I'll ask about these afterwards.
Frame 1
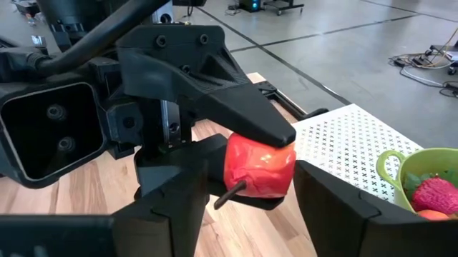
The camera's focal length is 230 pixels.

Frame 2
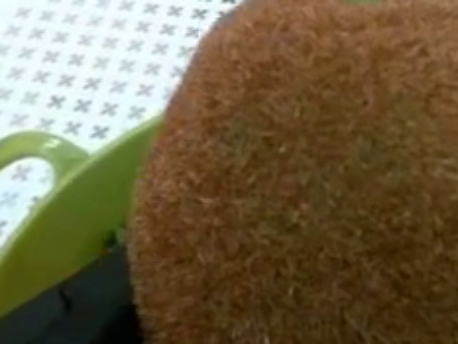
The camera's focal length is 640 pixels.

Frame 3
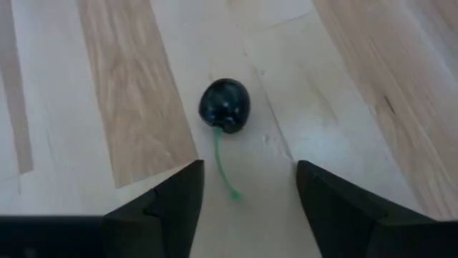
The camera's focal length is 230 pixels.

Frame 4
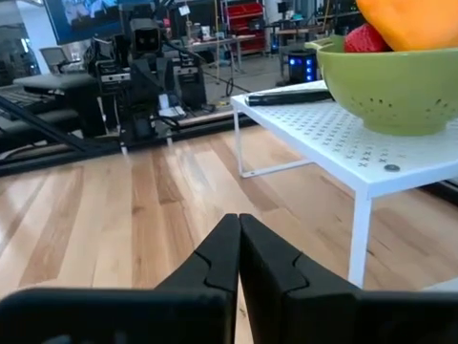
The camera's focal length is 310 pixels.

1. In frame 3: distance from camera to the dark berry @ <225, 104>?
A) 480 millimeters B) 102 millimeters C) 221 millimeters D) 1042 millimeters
B
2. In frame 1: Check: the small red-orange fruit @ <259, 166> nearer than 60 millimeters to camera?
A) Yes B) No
B
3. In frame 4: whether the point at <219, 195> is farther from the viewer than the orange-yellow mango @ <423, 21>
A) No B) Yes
B
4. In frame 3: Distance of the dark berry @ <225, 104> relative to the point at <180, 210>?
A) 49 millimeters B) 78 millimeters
A
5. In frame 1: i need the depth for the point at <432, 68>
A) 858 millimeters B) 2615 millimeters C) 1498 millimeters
B
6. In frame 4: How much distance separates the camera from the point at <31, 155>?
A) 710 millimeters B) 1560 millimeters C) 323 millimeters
A
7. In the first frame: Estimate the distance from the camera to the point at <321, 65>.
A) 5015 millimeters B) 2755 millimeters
B
